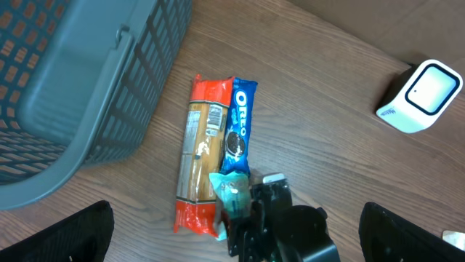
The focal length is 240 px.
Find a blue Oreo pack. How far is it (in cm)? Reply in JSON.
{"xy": [235, 163], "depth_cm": 44.0}
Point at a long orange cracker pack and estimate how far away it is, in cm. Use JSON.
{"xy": [211, 95], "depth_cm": 44.1}
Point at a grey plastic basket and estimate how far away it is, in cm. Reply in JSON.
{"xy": [89, 49], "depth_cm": 47.3}
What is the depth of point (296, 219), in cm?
25.7
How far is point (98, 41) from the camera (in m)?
0.48
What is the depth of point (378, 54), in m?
0.54
